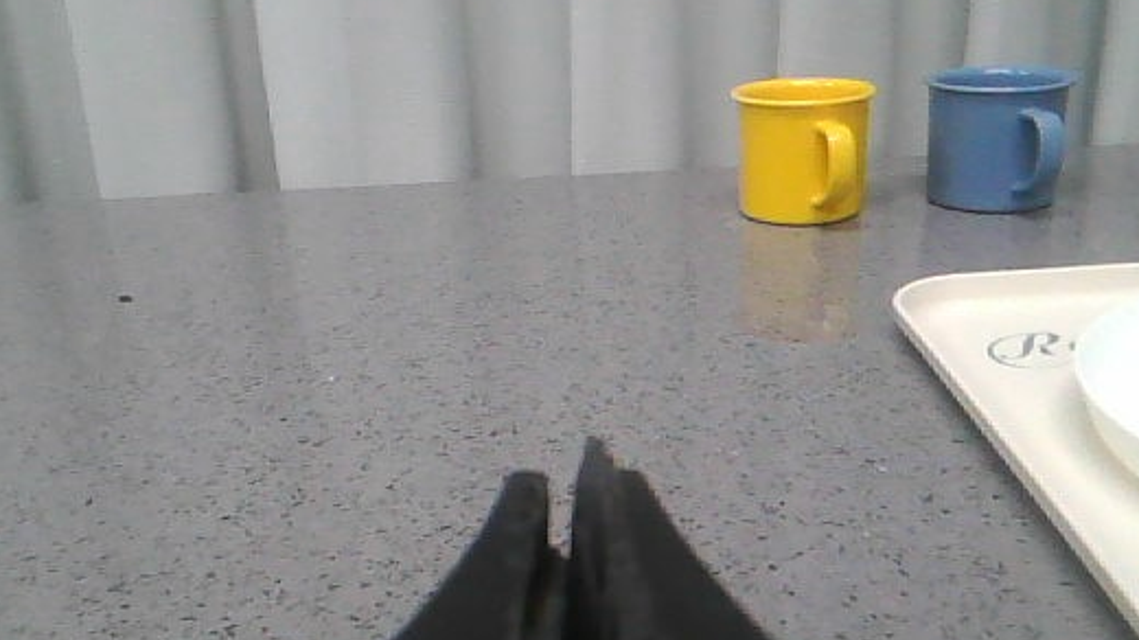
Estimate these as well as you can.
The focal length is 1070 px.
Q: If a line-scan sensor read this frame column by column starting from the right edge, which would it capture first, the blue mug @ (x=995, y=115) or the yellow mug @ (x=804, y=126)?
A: The blue mug
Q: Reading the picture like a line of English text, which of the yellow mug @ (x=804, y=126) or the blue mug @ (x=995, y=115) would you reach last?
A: The blue mug
